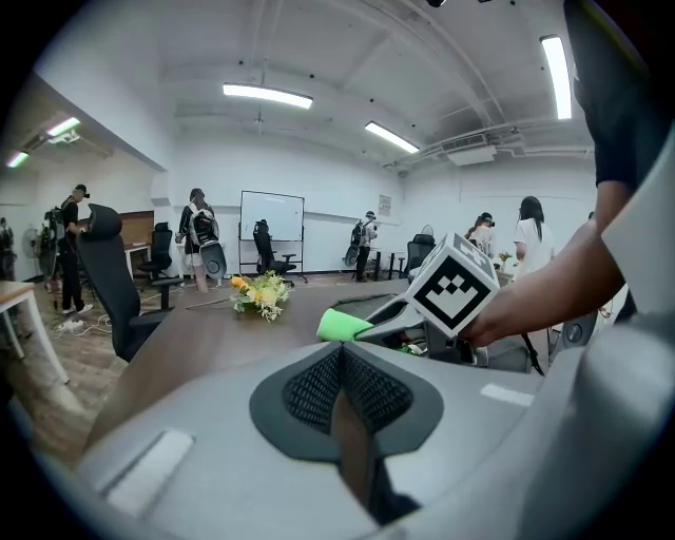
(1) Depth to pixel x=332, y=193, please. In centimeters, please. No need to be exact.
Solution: 342
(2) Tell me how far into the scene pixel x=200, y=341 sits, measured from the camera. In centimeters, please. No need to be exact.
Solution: 27
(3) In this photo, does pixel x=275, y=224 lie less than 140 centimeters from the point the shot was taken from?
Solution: No.
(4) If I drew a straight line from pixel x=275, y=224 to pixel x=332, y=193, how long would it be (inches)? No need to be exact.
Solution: 58
